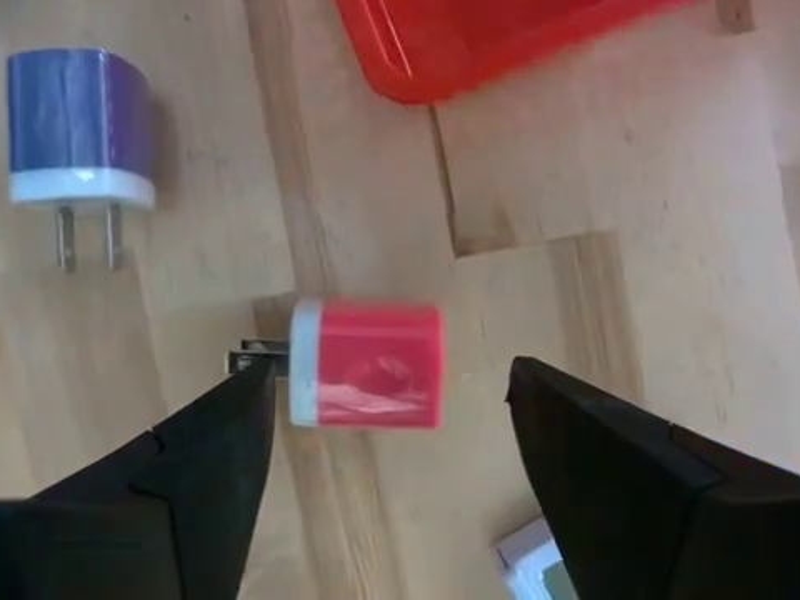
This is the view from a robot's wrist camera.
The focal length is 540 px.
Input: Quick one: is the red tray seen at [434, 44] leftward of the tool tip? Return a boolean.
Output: False
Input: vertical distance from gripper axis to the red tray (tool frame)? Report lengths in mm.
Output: 67 up
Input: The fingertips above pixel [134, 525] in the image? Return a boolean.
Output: True
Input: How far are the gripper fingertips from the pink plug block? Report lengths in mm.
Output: 17
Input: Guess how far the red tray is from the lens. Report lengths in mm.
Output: 140
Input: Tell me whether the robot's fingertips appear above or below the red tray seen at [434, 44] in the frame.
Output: Below
